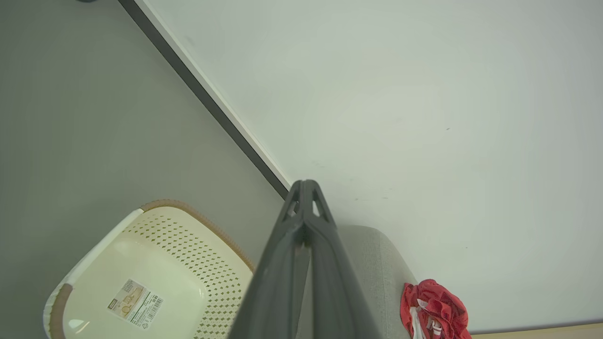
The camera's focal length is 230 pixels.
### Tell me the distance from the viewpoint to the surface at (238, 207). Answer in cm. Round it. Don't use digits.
sixty-eight centimetres

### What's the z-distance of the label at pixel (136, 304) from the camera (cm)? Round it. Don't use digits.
forty centimetres

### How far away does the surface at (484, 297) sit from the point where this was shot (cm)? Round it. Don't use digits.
one hundred nine centimetres

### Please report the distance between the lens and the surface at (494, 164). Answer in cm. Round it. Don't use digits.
sixty-five centimetres

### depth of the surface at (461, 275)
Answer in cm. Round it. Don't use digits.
one hundred centimetres

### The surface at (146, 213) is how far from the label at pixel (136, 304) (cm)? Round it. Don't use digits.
eighteen centimetres

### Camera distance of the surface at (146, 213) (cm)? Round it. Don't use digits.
thirty-six centimetres

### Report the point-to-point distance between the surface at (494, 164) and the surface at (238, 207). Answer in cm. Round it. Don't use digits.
seventy-seven centimetres

